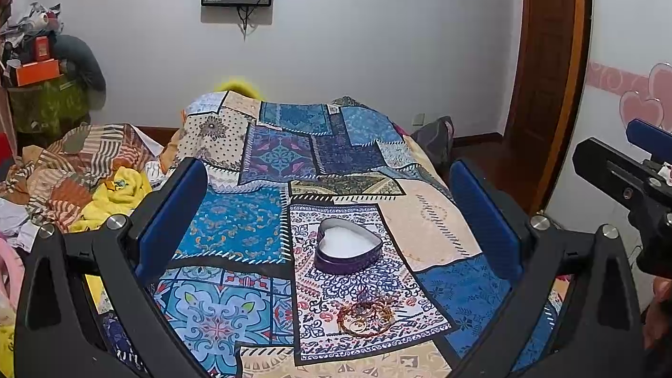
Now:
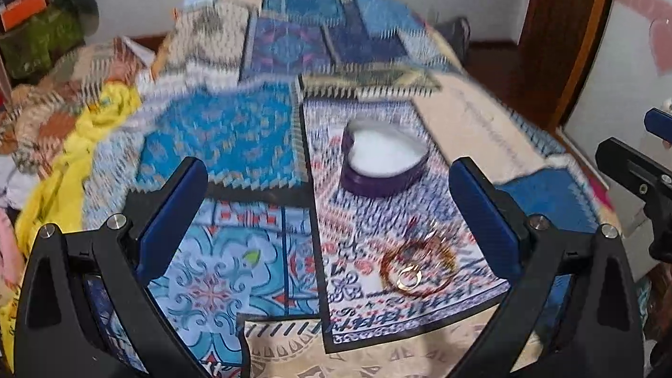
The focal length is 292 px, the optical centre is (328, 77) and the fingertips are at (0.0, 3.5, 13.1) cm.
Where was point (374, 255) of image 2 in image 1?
[334, 310]
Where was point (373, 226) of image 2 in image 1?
[335, 292]
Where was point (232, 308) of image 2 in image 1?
[232, 338]
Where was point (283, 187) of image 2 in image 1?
[272, 263]
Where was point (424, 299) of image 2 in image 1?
[367, 338]
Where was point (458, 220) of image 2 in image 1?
[399, 290]
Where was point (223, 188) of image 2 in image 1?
[228, 261]
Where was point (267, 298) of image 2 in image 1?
[257, 332]
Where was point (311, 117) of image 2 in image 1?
[296, 216]
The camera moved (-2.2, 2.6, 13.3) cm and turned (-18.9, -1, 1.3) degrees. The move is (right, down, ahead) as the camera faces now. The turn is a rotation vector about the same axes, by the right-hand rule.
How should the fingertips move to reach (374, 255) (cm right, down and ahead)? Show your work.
Match in image 1: (334, 310)
Lens distortion: too large to triangulate
Estimated depth ≈ 21.6 cm
Right of the camera ≈ 3.9 cm
Down from the camera ≈ 15.4 cm
From the fingertips = (right, down, depth) − fingertips = (3.9, 15.4, 21.6) − (0.0, 3.5, 13.1) = (3.9, 11.9, 8.5) cm
If I closed now, would that point be between the fingertips? no
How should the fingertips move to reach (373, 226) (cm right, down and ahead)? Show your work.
Match in image 1: (335, 292)
Lens distortion: too large to triangulate
Estimated depth ≈ 24.2 cm
Right of the camera ≈ 4.2 cm
Down from the camera ≈ 13.8 cm
From the fingertips = (right, down, depth) − fingertips = (4.2, 13.8, 24.2) − (0.0, 3.5, 13.1) = (4.2, 10.3, 11.1) cm
If I closed now, would that point be between the fingertips? no
